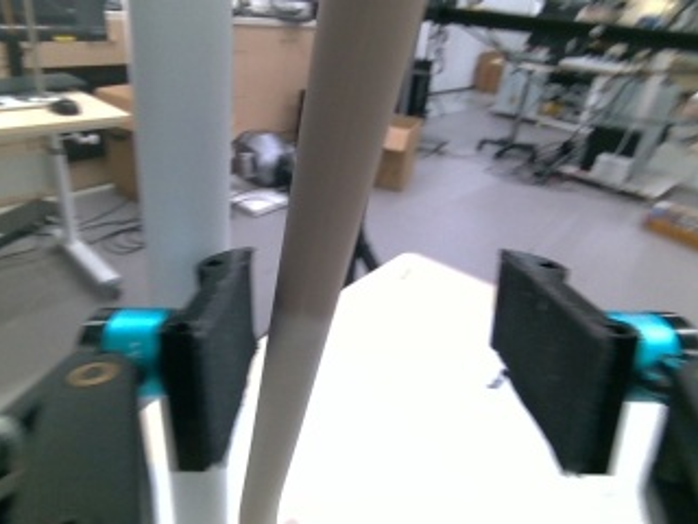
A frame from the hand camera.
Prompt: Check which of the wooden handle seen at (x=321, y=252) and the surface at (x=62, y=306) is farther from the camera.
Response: The surface at (x=62, y=306) lies farther out.

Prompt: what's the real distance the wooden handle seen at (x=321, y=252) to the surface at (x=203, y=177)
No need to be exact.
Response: The distance is about 4cm.

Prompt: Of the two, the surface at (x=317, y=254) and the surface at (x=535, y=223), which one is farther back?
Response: The more distant is the surface at (x=535, y=223).

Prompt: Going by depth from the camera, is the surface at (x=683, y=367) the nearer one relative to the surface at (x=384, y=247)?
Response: yes

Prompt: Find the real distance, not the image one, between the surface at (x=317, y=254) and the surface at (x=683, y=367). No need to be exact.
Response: ~6cm

